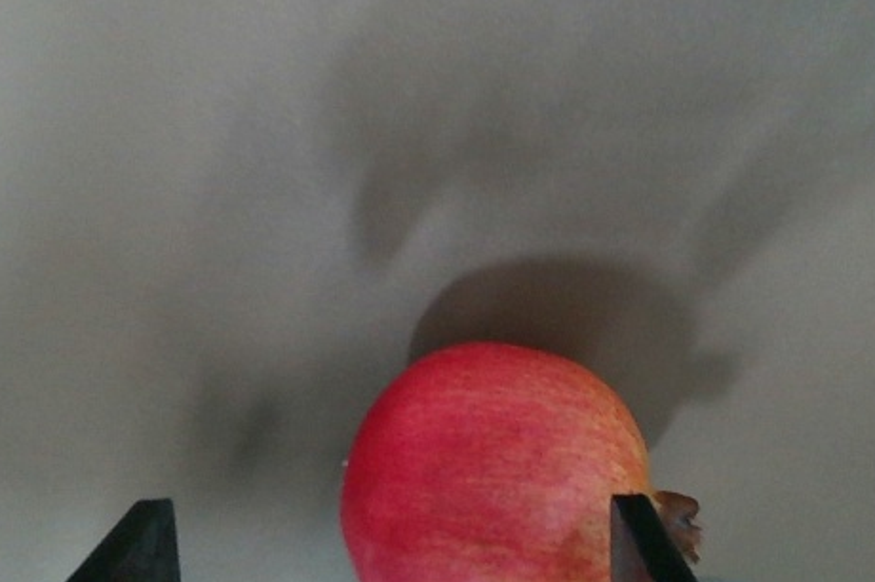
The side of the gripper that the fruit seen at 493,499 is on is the right.
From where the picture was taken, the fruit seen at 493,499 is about 158 millimetres away.
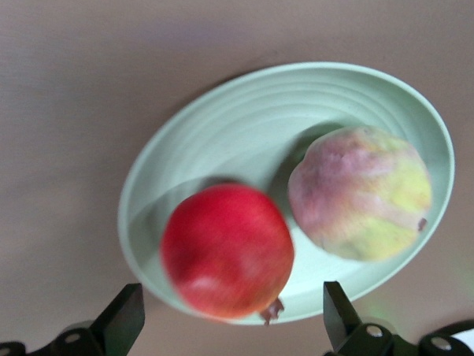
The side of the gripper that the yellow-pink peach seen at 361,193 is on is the right.
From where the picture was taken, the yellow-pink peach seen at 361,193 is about 147 millimetres away.
